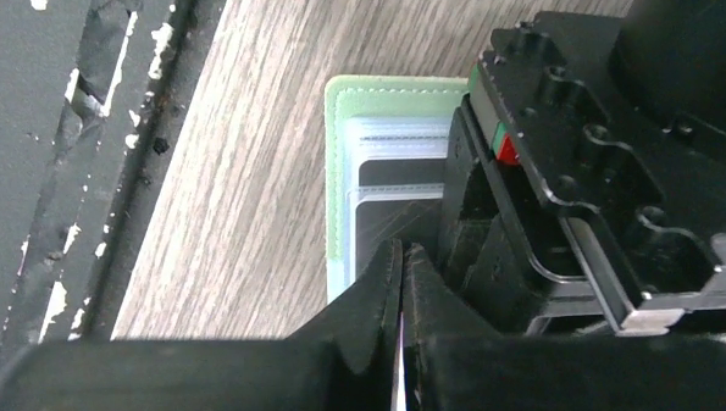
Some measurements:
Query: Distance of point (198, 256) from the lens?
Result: 6.6in
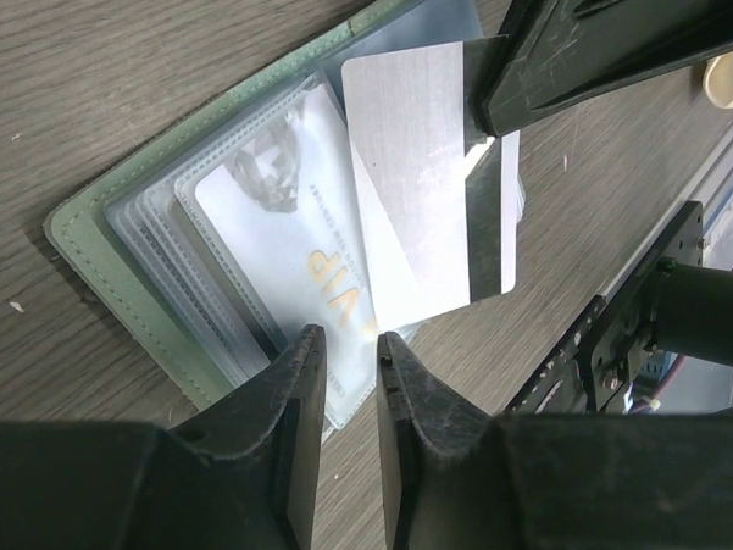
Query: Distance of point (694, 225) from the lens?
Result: 16.5in
